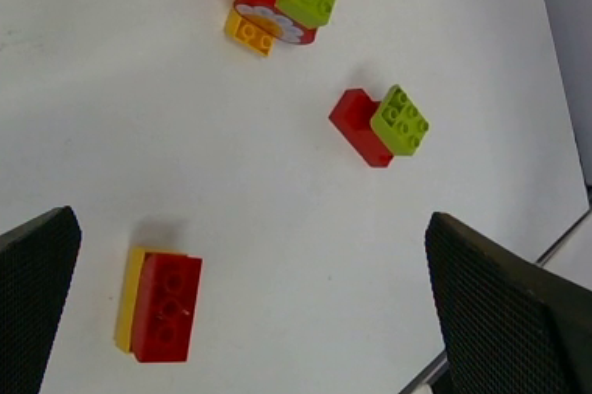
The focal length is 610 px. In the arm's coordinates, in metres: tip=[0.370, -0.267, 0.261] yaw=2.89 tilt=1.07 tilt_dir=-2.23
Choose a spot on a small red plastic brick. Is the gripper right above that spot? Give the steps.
Small red plastic brick: pixel (170, 276)
Spot straight below the gripper: (11, 195)
Error right in the image ≈ 0.088 m
Error up in the image ≈ -0.049 m
Image right, in the arm's axes = (cos(yaw), sin(yaw)) = (cos(2.89), sin(2.89)) = (-0.969, 0.249)
Image up, in the arm's axes = (-sin(yaw), cos(yaw)) = (-0.249, -0.969)
Move = error right × image right + error up × image up = 0.088 × (-0.969, 0.249) + (-0.049) × (-0.249, -0.969) = (-0.073, 0.069) m
Target = tip + move = (0.370, -0.267) + (-0.073, 0.069) = (0.297, -0.198) m
Length of the move = √((-0.073)² + 0.069²) = 0.100 m
Lined up (within 0.02 m)? 0.100 ≥ 0.02, so no
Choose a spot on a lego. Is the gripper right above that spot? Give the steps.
Lego: pixel (239, 27)
Spot straight below the gripper: (11, 195)
Error right in the image ≈ 0.141 m
Error up in the image ≈ 0.117 m
Image right, in the arm's axes = (cos(yaw), sin(yaw)) = (cos(2.89), sin(2.89)) = (-0.969, 0.249)
Image up, in the arm's axes = (-sin(yaw), cos(yaw)) = (-0.249, -0.969)
Move = error right × image right + error up × image up = 0.141 × (-0.969, 0.249) + 0.117 × (-0.249, -0.969) = (-0.166, -0.078) m
Target = tip + move = (0.370, -0.267) + (-0.166, -0.078) = (0.204, -0.345) m
Length of the move = √((-0.166)² + (-0.078)²) = 0.183 m
Lined up (within 0.02 m)? 0.183 ≥ 0.02, so no
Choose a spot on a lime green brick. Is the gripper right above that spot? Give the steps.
Lime green brick: pixel (398, 123)
Spot straight below the gripper: (11, 195)
Error right in the image ≈ 0.260 m
Error up in the image ≈ 0.056 m
Image right, in the arm's axes = (cos(yaw), sin(yaw)) = (cos(2.89), sin(2.89)) = (-0.969, 0.249)
Image up, in the arm's axes = (-sin(yaw), cos(yaw)) = (-0.249, -0.969)
Move = error right × image right + error up × image up = 0.260 × (-0.969, 0.249) + 0.056 × (-0.249, -0.969) = (-0.266, 0.010) m
Target = tip + move = (0.370, -0.267) + (-0.266, 0.010) = (0.104, -0.257) m
Length of the move = √((-0.266)² + 0.010²) = 0.266 m
Lined up (within 0.02 m)? 0.266 ≥ 0.02, so no
